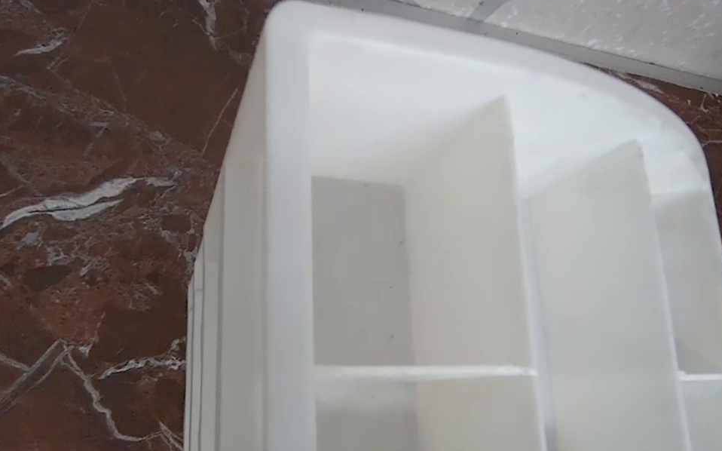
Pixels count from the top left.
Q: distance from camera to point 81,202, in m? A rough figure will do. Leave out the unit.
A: 0.32
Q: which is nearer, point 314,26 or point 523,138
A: point 314,26
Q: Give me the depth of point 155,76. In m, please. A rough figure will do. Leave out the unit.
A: 0.37
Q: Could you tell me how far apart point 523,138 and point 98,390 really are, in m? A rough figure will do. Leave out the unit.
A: 0.28
